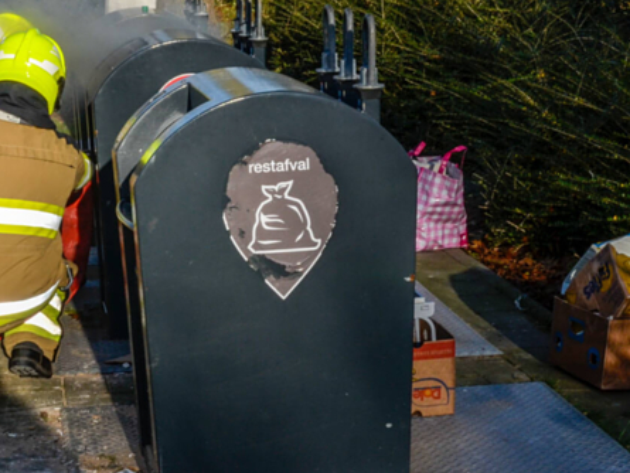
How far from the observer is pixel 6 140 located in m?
4.71

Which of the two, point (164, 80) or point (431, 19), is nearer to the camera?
point (164, 80)

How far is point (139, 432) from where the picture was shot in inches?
165

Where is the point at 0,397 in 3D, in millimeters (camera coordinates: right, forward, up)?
(-1278, 4908, -655)

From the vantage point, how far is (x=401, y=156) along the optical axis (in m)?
3.62

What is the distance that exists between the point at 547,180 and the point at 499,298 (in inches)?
34.3

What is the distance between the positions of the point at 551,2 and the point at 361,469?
19.8 ft

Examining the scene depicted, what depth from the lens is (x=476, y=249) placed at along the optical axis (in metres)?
7.33

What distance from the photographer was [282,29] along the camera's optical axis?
10736 millimetres

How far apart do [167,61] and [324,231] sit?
205 centimetres

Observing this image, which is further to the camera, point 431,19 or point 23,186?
point 431,19

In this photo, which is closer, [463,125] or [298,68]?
[463,125]

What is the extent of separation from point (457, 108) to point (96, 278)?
8.30 feet

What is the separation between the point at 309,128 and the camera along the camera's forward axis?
3.54 m

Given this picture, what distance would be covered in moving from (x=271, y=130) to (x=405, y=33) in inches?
203

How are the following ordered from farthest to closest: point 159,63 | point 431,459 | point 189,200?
point 159,63 > point 431,459 > point 189,200

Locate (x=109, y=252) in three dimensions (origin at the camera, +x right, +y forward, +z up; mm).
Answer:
(-942, 5588, -75)

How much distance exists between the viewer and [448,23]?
8.48m

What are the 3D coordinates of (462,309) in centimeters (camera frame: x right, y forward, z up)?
(73, 620, -36)

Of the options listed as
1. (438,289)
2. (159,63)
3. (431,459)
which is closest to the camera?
(431,459)

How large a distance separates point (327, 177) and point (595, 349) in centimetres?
191

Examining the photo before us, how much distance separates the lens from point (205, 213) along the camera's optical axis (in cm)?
350

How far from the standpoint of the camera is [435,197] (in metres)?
7.22
